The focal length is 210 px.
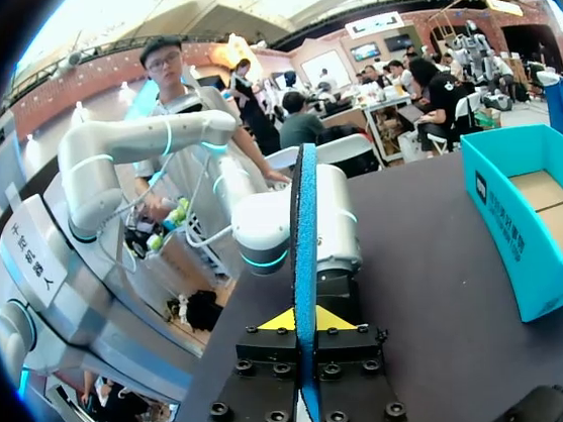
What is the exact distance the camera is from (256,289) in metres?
0.519

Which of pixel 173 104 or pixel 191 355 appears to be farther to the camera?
pixel 173 104

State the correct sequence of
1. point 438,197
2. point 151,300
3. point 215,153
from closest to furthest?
point 438,197, point 215,153, point 151,300

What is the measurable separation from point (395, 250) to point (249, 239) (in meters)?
0.285

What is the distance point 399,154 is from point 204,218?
2.083m

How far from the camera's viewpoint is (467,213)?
0.327m

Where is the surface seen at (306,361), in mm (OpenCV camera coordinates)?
(9, 66, 76)

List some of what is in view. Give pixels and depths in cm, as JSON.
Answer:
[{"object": "insole", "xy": [305, 252], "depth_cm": 8.3}]

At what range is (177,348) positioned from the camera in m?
0.634

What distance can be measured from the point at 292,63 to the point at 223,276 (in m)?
6.851

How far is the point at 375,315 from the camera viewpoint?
0.295 m

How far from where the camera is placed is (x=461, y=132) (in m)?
1.052

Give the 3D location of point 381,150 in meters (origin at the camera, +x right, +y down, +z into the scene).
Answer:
(1.087, -0.692, 2.117)

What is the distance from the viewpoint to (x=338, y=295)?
233mm

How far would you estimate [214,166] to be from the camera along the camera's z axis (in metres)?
0.550

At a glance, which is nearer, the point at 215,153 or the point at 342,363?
the point at 342,363

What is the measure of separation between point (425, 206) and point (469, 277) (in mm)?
228

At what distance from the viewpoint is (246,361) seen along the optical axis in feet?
0.216
